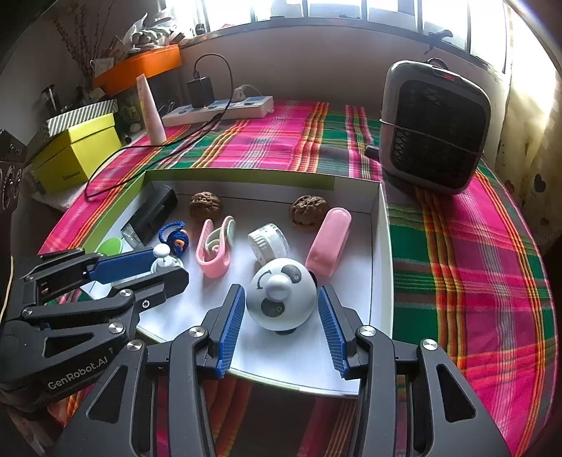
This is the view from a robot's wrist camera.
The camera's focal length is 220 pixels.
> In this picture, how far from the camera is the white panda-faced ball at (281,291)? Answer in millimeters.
around 112mm
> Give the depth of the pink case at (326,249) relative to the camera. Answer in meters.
around 0.133m
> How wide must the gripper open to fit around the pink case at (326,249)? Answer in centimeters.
around 1.9cm
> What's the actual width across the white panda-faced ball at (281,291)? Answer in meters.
around 0.039m
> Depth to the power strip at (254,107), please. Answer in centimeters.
around 34.0cm
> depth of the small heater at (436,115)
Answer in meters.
around 0.135m
